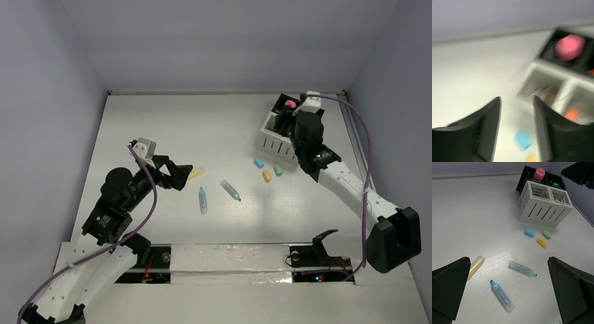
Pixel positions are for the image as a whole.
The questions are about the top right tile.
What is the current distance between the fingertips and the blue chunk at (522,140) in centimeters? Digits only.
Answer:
23
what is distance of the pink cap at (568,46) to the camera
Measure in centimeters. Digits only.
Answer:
27
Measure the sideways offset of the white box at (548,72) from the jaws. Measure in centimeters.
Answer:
6 to the right
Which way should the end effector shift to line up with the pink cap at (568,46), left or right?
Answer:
right
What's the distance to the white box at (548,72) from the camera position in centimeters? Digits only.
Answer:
29
